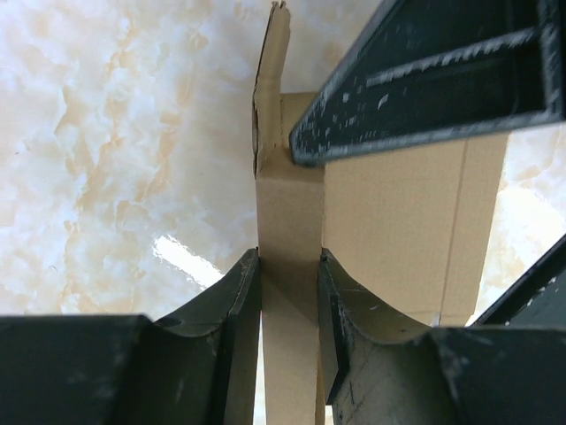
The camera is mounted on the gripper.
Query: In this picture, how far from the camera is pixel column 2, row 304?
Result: 22.6 cm
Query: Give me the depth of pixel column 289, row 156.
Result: 12.8 cm
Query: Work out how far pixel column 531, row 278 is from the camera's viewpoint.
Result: 25.6 cm
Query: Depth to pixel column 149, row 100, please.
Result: 20.1 cm
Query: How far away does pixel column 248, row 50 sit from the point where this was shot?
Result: 19.8 cm
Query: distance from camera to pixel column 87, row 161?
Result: 20.7 cm
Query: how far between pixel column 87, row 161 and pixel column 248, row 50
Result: 11.7 cm
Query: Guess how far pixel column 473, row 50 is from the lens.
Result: 10.0 cm
